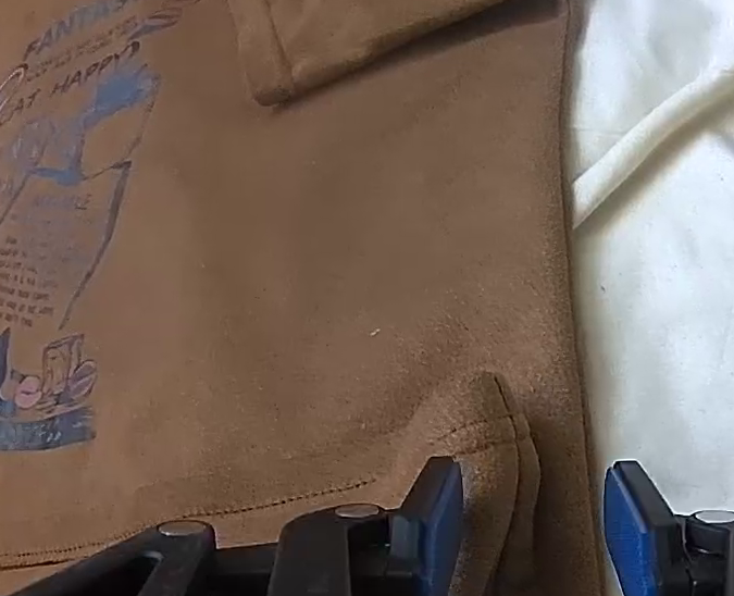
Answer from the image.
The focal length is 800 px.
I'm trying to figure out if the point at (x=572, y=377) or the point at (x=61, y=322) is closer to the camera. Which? The point at (x=572, y=377)
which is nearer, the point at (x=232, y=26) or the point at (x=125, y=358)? The point at (x=125, y=358)
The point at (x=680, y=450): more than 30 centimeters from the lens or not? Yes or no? No
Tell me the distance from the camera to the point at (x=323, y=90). 31.3 centimeters
